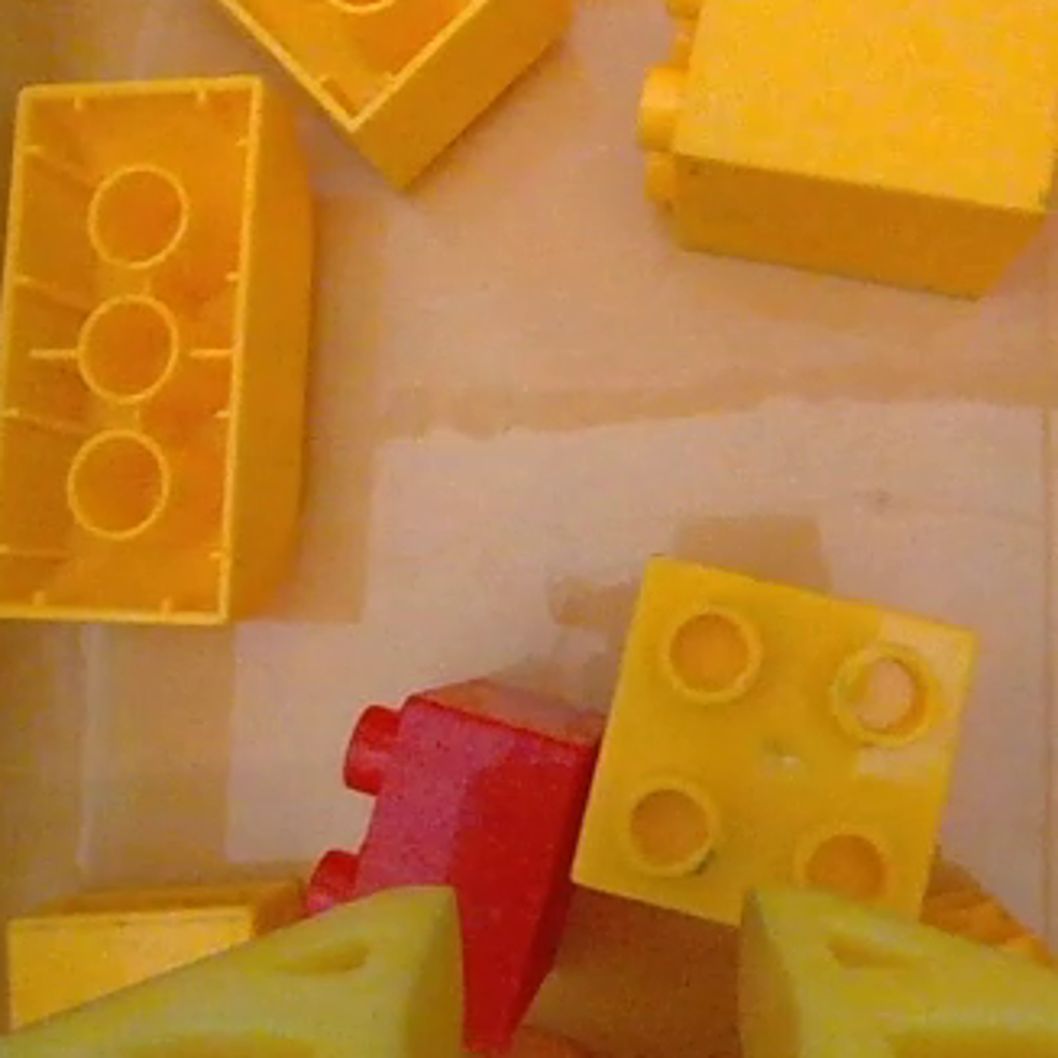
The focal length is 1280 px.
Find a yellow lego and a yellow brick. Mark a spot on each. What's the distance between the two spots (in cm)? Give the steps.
Yellow lego: at (855, 111), depth ≈ 13.0 cm
Yellow brick: at (781, 729), depth ≈ 11.7 cm
Gap in the image plane ≈ 6.1 cm
Depth gap = 13.0 - 11.7 = 1.3 cm
Total distance = sqrt(gap in the image plane^2 + depth gap^2) = sqrt(6.1^2 + 1.3^2) = 6.2 cm
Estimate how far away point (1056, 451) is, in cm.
15.7
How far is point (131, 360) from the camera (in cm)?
15.3
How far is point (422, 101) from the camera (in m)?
0.151
